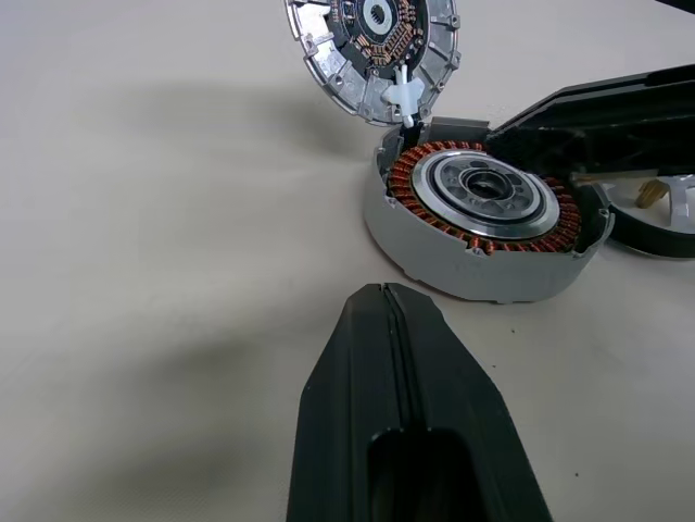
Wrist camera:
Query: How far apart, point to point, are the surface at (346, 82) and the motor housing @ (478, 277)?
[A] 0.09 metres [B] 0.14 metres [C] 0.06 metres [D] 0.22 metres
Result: A
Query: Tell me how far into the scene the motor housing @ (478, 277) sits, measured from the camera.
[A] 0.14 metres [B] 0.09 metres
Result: A
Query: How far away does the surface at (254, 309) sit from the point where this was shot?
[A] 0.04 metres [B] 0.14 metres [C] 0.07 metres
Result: B
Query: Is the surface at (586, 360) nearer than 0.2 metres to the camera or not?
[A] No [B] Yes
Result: B
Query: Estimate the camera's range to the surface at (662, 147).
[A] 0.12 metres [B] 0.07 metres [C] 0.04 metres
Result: A
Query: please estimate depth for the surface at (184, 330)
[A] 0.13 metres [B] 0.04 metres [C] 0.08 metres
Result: A
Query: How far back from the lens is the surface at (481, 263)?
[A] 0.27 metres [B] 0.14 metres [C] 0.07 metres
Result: B
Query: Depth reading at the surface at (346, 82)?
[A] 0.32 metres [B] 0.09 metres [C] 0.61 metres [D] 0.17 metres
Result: D
